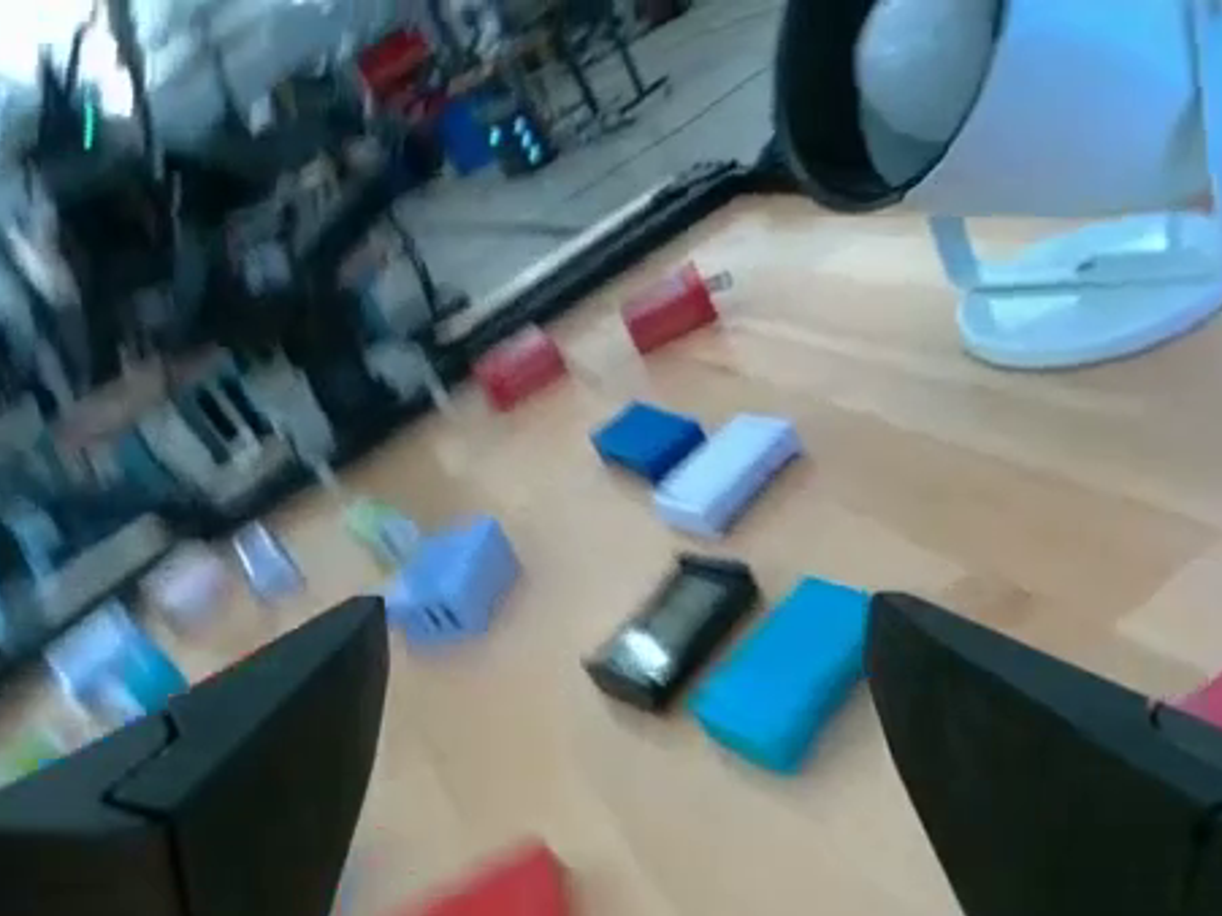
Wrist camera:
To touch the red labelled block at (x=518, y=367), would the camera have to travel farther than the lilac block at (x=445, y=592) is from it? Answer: yes
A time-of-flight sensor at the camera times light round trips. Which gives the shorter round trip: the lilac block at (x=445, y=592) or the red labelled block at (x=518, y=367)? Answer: the lilac block
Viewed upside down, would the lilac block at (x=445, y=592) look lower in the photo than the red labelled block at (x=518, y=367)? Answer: no
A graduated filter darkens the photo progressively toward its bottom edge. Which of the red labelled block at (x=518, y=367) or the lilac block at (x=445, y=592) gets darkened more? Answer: the lilac block
